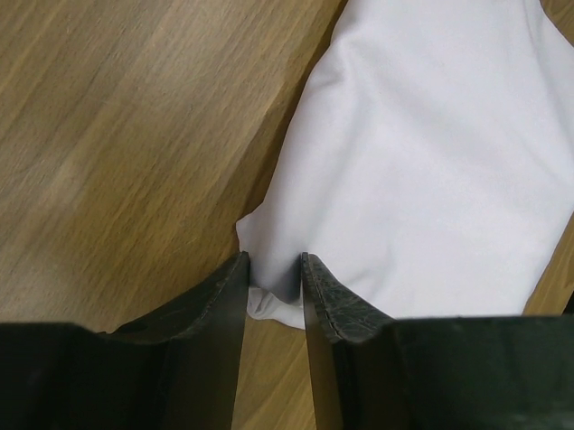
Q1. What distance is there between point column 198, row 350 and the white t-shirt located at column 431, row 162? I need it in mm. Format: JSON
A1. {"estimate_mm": 162}

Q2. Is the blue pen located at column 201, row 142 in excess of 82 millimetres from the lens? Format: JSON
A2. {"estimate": null}

